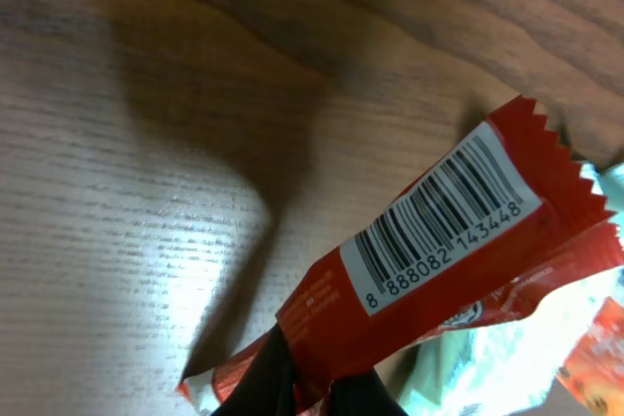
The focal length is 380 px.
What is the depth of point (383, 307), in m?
0.069
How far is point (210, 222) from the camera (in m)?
0.117
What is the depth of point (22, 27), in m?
0.086
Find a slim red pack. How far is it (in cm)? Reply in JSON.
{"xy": [494, 231], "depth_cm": 6.3}
